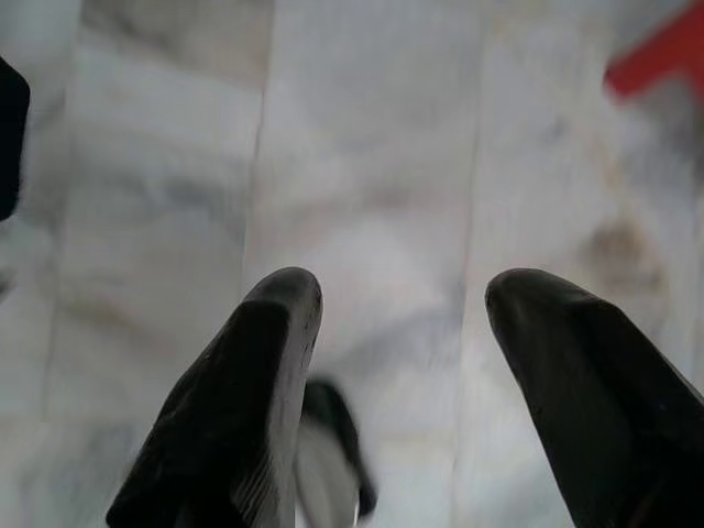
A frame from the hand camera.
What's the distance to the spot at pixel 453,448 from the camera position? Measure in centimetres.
60.2 cm

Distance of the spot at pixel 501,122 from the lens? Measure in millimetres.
641 mm

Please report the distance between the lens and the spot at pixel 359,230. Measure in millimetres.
629 mm

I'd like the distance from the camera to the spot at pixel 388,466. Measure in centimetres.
60.1 cm

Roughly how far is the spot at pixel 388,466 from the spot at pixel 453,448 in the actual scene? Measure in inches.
3.6 in

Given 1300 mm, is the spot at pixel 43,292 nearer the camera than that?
Yes

